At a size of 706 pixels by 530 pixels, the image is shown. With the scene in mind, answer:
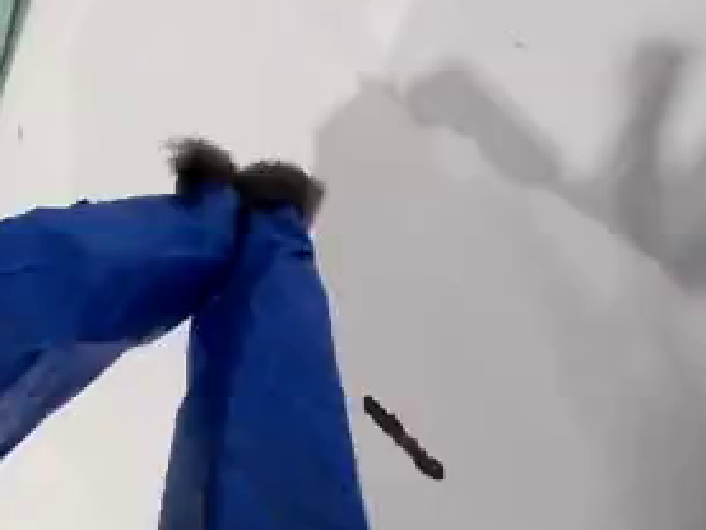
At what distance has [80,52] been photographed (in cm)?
22.9

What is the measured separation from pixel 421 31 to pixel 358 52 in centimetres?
1.2

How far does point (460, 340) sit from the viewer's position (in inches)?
6.98

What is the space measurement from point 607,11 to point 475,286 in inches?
1.58

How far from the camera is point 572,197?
0.536 ft

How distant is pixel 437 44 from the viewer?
0.572ft

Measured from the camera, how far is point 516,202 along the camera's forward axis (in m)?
0.17

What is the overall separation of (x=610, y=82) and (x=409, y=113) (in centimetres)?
3.1

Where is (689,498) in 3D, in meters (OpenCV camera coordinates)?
(0.041, 0.029, 0.157)

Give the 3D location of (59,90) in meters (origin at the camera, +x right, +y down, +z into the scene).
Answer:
(-0.056, -0.033, 0.235)

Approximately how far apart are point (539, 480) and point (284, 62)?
74mm

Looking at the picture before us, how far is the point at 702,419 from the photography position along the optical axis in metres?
0.15

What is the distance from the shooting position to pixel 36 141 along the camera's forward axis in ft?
0.79

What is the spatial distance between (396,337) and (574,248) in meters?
0.03

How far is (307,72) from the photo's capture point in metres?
0.19

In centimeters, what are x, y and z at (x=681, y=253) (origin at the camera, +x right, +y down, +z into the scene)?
(3.8, -0.1, 15.4)

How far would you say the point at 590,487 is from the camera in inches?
6.56
